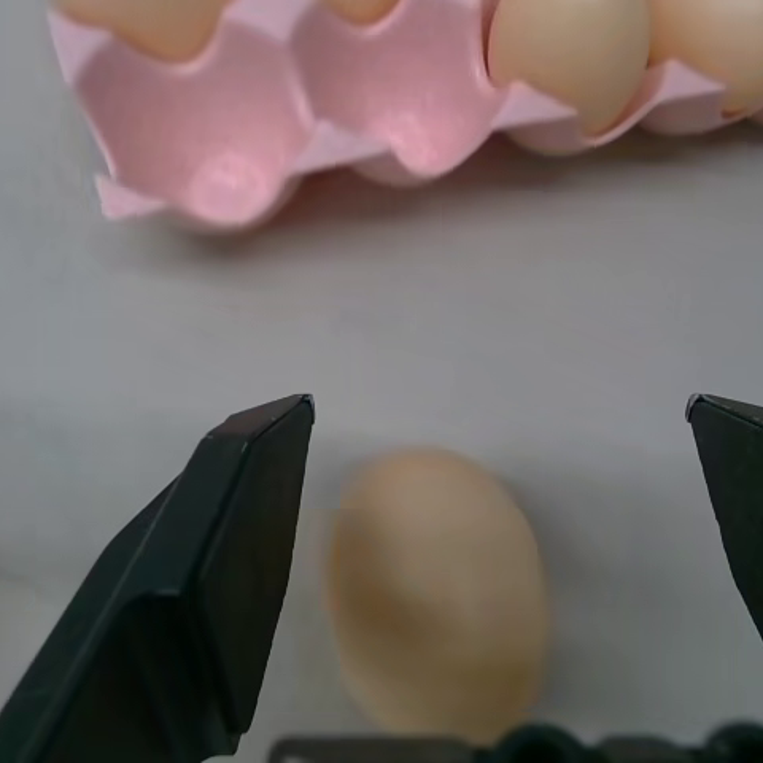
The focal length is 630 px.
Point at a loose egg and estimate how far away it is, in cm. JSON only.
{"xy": [434, 588], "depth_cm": 9.7}
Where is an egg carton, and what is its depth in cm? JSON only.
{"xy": [237, 150], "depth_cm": 14.6}
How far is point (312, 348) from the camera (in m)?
0.139
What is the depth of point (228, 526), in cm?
6.6
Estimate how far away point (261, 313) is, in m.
0.141
